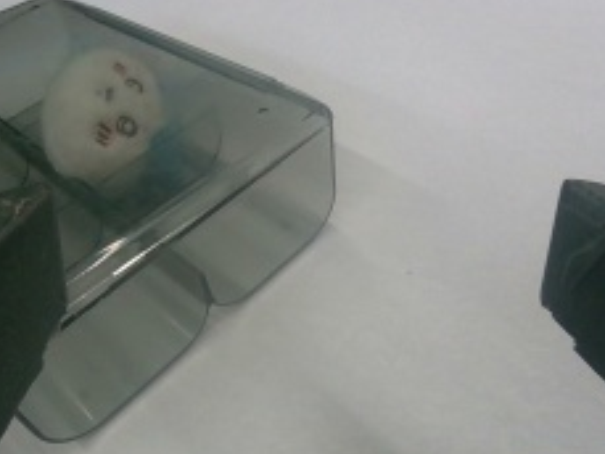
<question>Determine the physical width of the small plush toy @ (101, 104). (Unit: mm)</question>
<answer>42 millimeters</answer>
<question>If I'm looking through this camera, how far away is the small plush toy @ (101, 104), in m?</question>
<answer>0.210 meters</answer>
